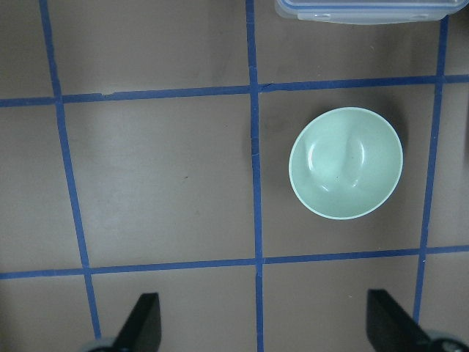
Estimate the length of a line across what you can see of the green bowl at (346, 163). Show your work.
Physical size ≈ 13.4 cm
Edges: (304, 204), (387, 121)
Size in pixels = √((387 − 304)² + (204 − 121)²) = 117 px
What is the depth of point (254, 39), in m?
0.414
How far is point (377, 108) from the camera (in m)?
0.439
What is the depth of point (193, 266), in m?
0.486
